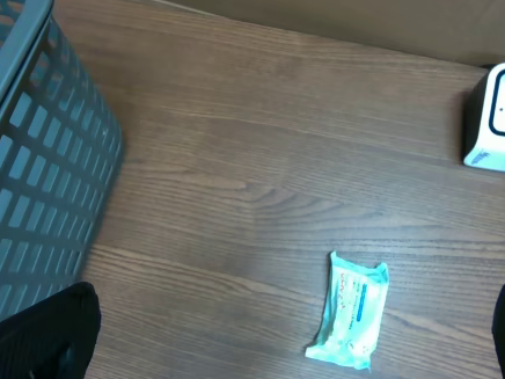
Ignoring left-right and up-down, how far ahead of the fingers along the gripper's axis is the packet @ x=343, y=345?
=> 9.0 inches
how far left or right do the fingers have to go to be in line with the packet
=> right: 2.4 inches
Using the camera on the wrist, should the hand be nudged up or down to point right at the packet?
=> down
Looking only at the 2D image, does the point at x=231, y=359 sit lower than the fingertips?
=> yes
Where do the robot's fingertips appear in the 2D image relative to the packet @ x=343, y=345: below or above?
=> above
